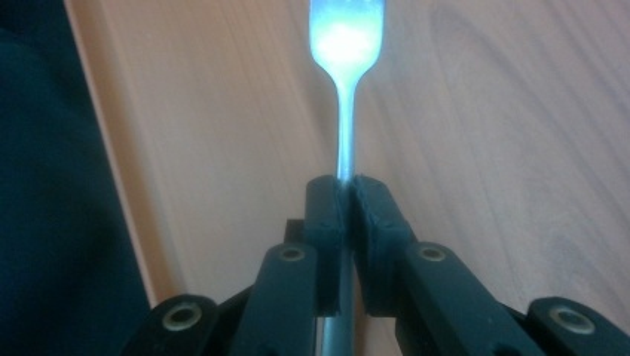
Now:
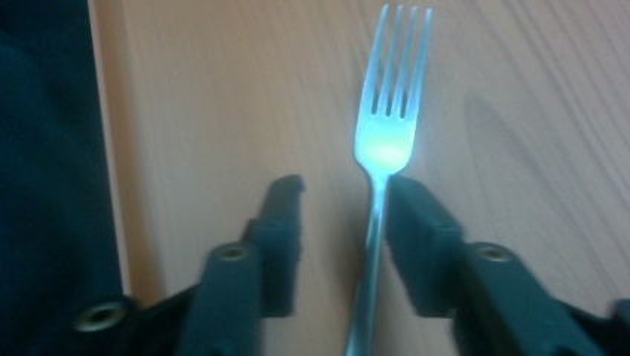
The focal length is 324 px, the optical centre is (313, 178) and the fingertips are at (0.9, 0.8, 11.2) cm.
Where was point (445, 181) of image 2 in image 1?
[413, 97]
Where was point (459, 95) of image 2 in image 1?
[424, 6]
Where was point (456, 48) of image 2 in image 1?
out of view
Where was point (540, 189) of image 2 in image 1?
[515, 90]
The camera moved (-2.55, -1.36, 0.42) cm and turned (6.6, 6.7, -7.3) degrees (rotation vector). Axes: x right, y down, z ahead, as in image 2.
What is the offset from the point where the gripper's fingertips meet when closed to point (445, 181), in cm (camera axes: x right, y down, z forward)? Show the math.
Same point in image 1: (413, 97)
Lens distortion: small
Without the rotation = (413, 97) rotated by (-6.6, -6.7, 7.3) degrees = (378, 148)
Parallax in x = 378 - 445 = -67 px
Pixels from centre = 378 - 313 = 65 px
Depth = (focal length · move right - pixels from centre · move ahead) / parallax = (324 · (-2.55) - 65 · 0.42) / (-67) = (-826.2 - 27.3) / (-67) = -853.5 / (-67) = 12.7 cm
Right of the camera = (x - centre x) · depth / focal length = (445 - 313) · 12.7 / 324 = 5.2 cm
Down from the camera = (y - centre y) · depth / focal length = (181 - 178) · 12.7 / 324 = 0.1 cm
From the fingertips = (right, down, depth) - fingertips = (5.2, 0.1, 12.7) - (0.9, 0.8, 11.2) = (4.3, -0.7, 1.5) cm
If I closed now, would that point be between the fingertips? no
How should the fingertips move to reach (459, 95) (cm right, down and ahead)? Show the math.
Same point in image 1: (424, 6)
Lens distortion: small
Without the rotation = (424, 6) rotated by (-6.6, -6.7, 7.3) degrees = (396, 68)
Parallax in x = 396 - 459 = -63 px
Pixels from centre = 396 - 313 = 83 px
Depth = (focal length · move right - pixels from centre · move ahead) / parallax = (324 · (-2.55) - 83 · 0.42) / (-63) = (-826.2 - 34.86) / (-63) = -861.06 / (-63) = 13.7 cm
Right of the camera = (x - centre x) · depth / focal length = (459 - 313) · 13.7 / 324 = 6.2 cm
Down from the camera = (y - centre y) · depth / focal length = (95 - 178) · 13.7 / 324 = -3.5 cm
From the fingertips = (right, down, depth) - fingertips = (6.2, -3.5, 13.7) - (0.9, 0.8, 11.2) = (5.3, -4.3, 2.5) cm
If I closed now, would that point be between the fingertips? no
